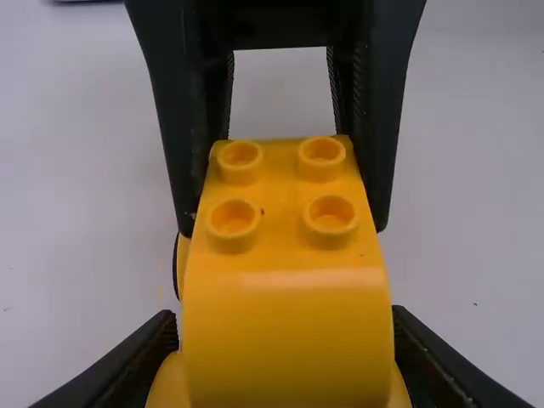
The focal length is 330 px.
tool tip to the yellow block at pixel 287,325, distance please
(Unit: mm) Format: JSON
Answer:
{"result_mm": 45}
